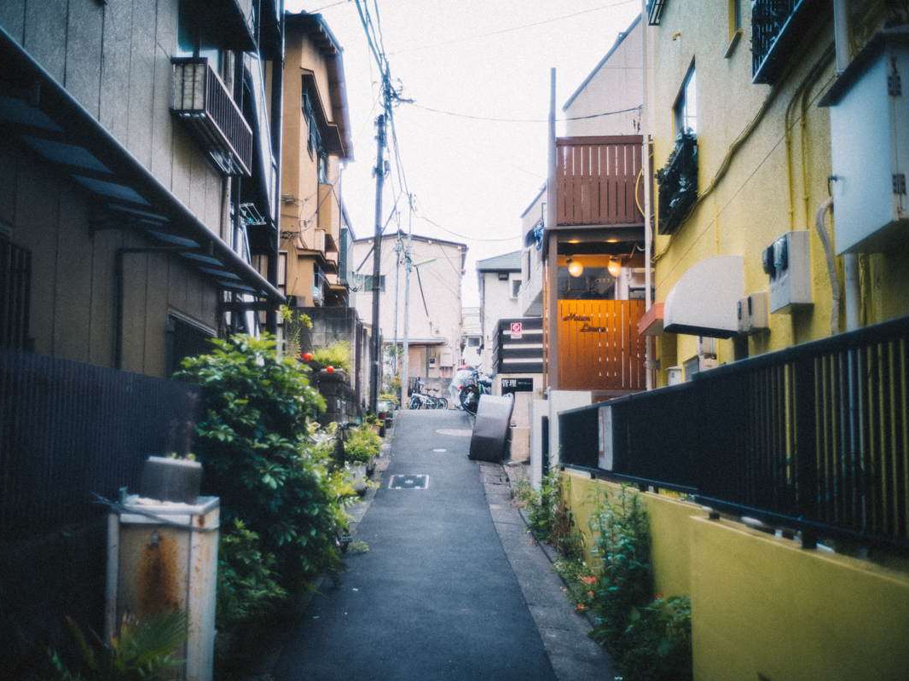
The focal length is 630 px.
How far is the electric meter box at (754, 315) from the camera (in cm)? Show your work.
Opposite edges: (753, 292), (753, 333)
Physical size ~ 36.2 cm
Size in pixels = 333 - 292 = 41 px
Distance = focal length * physical size / size in pixels = 630 * 36.2 / 41 = 556.2 cm
